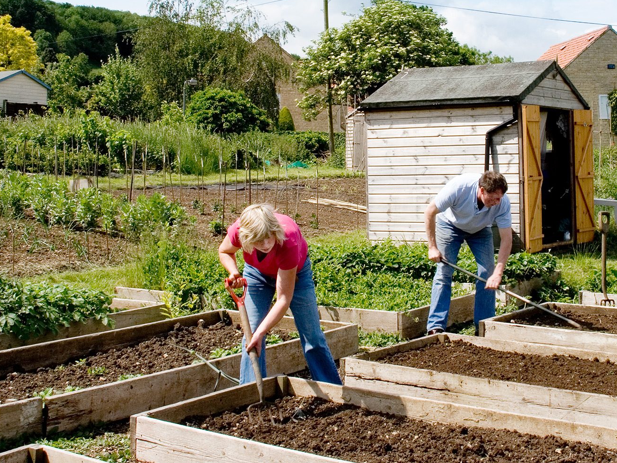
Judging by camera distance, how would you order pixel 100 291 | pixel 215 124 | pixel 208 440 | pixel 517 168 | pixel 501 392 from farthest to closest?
pixel 215 124, pixel 517 168, pixel 100 291, pixel 501 392, pixel 208 440

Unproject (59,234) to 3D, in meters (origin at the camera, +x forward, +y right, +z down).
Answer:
(12.10, -3.65, 0.04)

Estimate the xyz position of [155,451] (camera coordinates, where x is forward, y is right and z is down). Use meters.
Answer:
(4.52, -0.85, 1.23)

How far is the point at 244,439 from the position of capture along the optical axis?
14.1ft

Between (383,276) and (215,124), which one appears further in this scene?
(215,124)

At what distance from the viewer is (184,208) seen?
1541 centimetres

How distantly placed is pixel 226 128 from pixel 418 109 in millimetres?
16068

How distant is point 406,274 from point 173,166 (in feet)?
46.2

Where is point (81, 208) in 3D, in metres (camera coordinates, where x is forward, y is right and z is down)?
(12.46, -3.42, -0.34)

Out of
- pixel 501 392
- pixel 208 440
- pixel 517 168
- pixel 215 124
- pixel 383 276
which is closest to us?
pixel 208 440

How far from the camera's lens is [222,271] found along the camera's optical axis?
27.9ft

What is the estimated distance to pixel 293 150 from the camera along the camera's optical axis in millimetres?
29597

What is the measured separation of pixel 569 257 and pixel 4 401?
8383mm

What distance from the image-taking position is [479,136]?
448 inches

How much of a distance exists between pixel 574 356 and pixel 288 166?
883 inches

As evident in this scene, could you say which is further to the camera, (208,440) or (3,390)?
(3,390)

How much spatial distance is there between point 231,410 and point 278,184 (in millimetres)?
15456

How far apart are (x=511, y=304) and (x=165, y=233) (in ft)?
16.3

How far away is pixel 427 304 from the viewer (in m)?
8.07

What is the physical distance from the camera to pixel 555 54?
45673mm

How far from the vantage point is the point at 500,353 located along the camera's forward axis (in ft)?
21.1

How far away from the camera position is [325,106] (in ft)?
103

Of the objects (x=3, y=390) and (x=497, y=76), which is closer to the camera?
(x=3, y=390)
